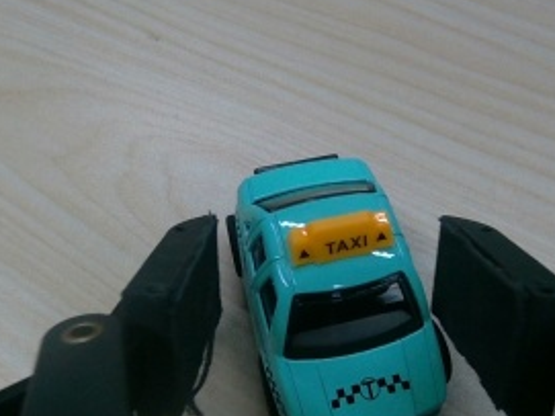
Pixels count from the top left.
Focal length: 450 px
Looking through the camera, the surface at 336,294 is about 8.9 cm away.
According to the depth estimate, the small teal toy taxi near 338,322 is 9.0 cm from the camera.
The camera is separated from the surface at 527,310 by 6.5 cm.
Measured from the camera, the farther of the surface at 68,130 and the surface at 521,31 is the surface at 521,31.
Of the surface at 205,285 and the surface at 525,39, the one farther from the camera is the surface at 525,39.
